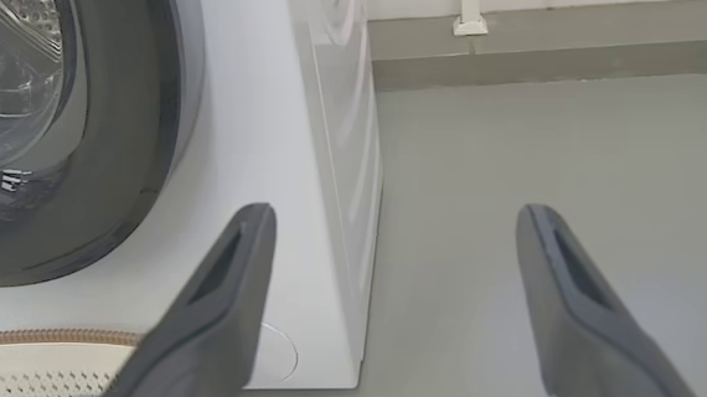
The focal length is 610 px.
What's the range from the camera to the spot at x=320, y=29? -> I'd say 482 millimeters.
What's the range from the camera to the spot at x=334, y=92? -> I'd say 532 millimeters.
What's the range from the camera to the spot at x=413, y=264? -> I'd say 800 millimeters.
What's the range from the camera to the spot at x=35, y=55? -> I'd say 488 millimeters.
